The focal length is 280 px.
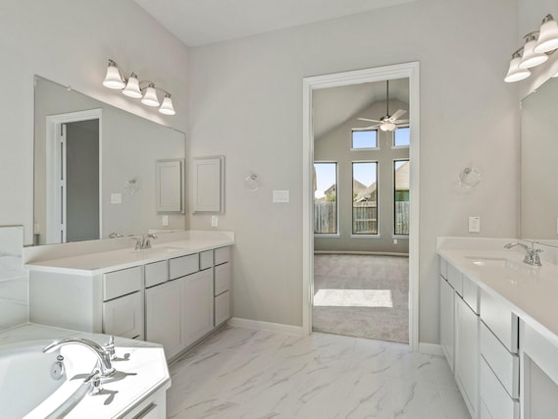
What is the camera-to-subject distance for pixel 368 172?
735 centimetres

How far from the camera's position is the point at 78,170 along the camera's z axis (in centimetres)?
209

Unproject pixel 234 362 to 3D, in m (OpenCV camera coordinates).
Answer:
(-0.35, 1.23, 2.25)

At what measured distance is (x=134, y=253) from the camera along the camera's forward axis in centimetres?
219

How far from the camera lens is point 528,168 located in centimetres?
199

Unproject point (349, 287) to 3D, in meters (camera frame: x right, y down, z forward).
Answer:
(1.13, 1.23, 4.38)

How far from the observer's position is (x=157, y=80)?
2.80m

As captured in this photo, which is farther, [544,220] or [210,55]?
[210,55]

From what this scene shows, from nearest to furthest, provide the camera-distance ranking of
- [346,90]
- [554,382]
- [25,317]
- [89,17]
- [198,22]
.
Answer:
1. [554,382]
2. [25,317]
3. [89,17]
4. [198,22]
5. [346,90]

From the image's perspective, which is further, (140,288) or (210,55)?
(210,55)

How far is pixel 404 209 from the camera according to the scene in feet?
23.1

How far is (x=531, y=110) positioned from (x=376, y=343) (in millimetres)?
2240

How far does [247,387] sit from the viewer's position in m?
1.93

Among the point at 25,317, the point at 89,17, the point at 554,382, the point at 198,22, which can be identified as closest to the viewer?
the point at 554,382

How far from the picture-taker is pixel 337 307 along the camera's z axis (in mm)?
3429

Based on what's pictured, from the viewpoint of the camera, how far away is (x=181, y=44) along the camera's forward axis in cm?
309

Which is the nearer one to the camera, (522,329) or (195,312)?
(522,329)

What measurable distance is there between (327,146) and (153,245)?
5.89m

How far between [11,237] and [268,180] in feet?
6.32

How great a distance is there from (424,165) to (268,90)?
168 centimetres

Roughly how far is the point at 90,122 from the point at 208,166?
1144mm

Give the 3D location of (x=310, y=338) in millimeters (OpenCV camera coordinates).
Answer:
(307, 1236, 2665)

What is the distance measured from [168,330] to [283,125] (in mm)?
2072
